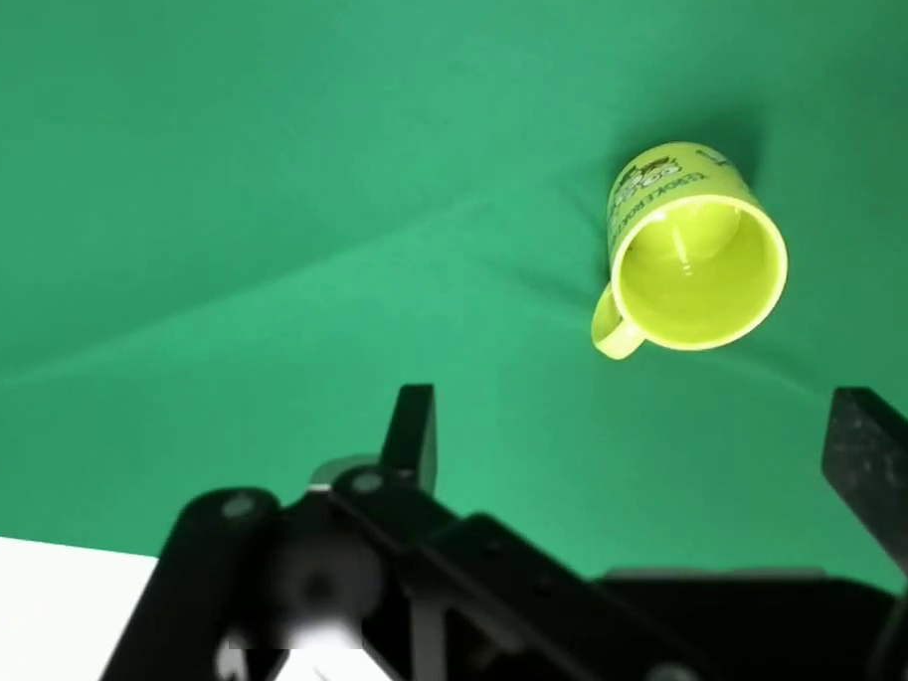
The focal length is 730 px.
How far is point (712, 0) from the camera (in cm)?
39.1
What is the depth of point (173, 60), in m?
0.43
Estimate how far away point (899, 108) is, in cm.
41.1
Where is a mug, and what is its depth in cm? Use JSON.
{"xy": [698, 268], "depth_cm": 44.0}
